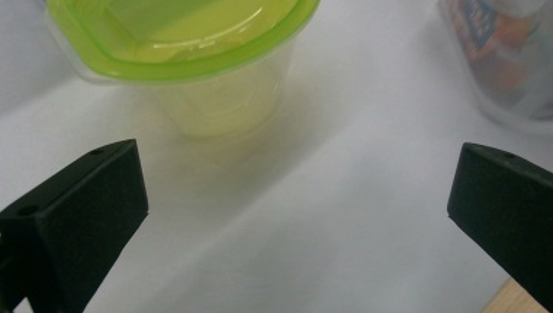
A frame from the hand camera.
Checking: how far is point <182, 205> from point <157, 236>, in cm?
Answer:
About 1.7 cm
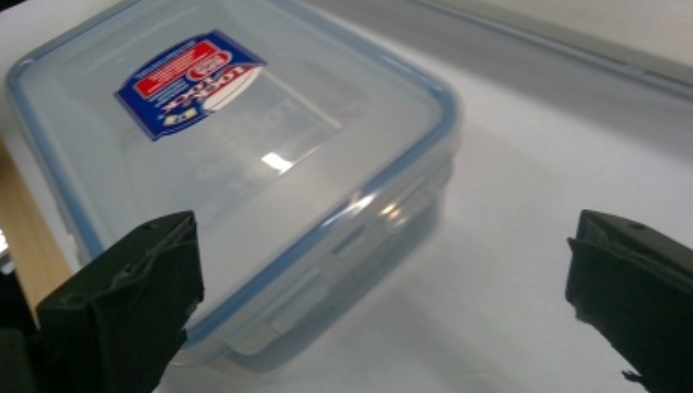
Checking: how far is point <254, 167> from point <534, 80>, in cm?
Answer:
About 17.1 cm
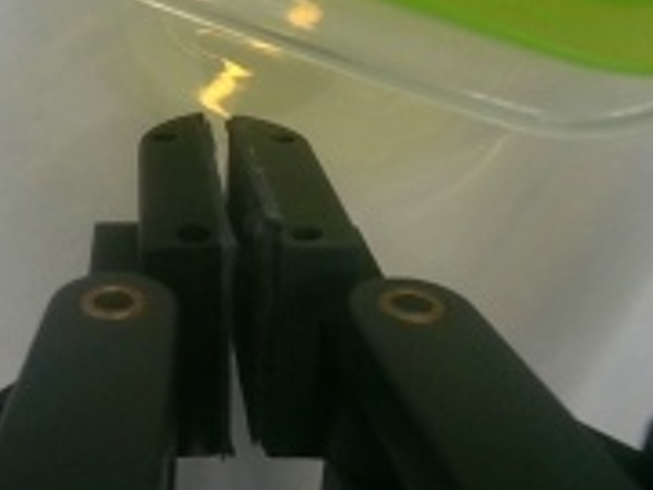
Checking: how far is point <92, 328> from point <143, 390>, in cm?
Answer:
About 1.0 cm
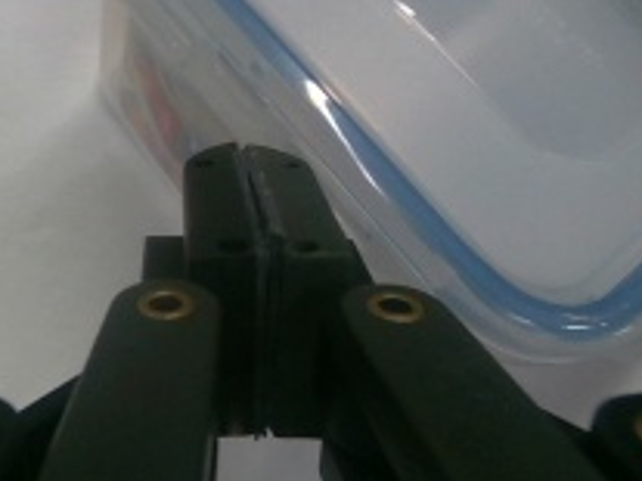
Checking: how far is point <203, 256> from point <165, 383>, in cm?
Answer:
About 2.4 cm
